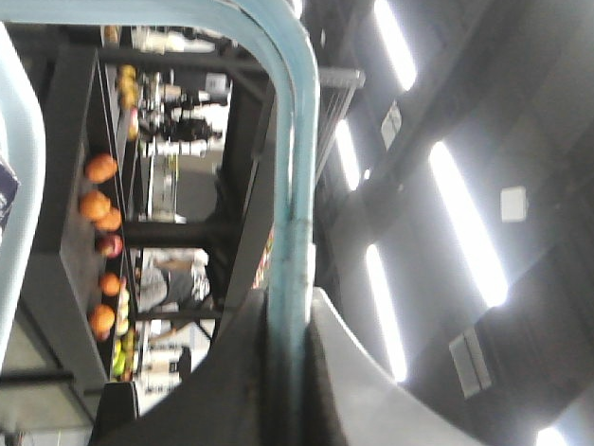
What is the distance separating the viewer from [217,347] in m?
0.09

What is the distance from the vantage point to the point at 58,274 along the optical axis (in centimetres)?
111.5

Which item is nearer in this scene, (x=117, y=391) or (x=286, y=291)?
(x=286, y=291)

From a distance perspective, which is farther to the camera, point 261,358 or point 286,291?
point 286,291

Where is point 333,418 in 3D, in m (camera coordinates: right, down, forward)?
(0.005, 0.027, 0.068)

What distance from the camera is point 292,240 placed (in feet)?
0.33

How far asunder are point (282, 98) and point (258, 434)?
0.07m

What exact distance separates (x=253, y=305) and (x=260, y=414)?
0.04m

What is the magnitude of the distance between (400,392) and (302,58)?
0.222 ft

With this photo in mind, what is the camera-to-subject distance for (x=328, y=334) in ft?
0.31

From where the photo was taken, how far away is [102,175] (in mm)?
1764

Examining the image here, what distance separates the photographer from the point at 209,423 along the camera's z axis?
6.4cm

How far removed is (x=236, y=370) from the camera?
8.0 centimetres

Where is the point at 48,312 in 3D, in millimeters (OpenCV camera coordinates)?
(-687, 249, 1304)

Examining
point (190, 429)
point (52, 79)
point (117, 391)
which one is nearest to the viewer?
point (190, 429)

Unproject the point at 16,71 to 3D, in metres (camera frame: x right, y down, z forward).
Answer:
(-0.134, -0.073, 0.220)

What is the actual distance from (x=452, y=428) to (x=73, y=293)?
129.0 centimetres

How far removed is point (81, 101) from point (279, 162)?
4.533 ft

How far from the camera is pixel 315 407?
0.08 m

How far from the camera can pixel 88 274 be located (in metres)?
1.85

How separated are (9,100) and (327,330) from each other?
0.19 metres

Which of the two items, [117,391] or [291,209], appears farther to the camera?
[117,391]

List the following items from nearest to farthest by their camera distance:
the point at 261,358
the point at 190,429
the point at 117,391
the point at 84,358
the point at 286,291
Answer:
the point at 190,429 < the point at 261,358 < the point at 286,291 < the point at 117,391 < the point at 84,358
